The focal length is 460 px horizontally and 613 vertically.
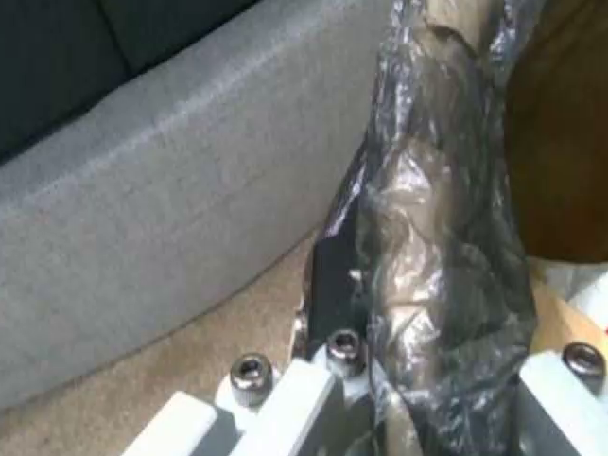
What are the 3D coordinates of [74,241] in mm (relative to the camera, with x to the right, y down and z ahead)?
(-165, 7, 334)

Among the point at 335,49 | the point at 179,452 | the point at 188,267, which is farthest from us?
the point at 188,267

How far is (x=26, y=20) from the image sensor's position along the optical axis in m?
0.274

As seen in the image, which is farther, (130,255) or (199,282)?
(199,282)

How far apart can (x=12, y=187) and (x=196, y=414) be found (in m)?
0.284

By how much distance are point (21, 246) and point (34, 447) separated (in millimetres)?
170

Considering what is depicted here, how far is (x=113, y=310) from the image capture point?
0.392m

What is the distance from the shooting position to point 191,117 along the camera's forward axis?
1.048 feet

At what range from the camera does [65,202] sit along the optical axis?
0.315 m

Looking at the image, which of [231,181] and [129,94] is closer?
[129,94]

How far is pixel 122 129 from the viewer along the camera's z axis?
31.3 centimetres

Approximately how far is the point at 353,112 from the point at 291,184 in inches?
2.79

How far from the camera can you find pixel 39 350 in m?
0.390

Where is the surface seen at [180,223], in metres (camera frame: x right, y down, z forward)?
(-0.097, -0.002, 0.366)

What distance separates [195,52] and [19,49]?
0.347 feet

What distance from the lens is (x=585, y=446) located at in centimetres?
6.6

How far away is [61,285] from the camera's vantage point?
0.354 metres

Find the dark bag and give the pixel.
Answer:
[435,251]
